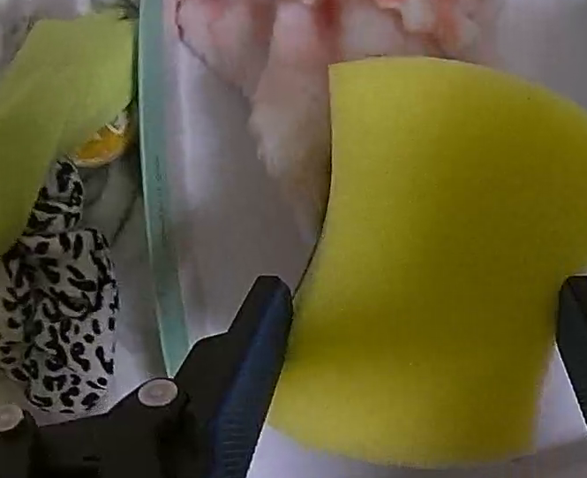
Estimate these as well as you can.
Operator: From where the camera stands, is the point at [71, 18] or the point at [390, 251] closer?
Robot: point at [390, 251]
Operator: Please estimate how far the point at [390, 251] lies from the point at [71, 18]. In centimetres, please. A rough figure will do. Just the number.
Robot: 17
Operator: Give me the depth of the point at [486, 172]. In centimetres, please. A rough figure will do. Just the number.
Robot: 11
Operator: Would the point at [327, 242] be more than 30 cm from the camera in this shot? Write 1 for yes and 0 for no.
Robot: 0
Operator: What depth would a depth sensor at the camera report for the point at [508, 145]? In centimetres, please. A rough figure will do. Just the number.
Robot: 11
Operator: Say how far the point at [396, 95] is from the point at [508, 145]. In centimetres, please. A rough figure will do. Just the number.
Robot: 3
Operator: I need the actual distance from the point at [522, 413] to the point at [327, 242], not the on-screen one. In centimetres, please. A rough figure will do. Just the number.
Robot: 6
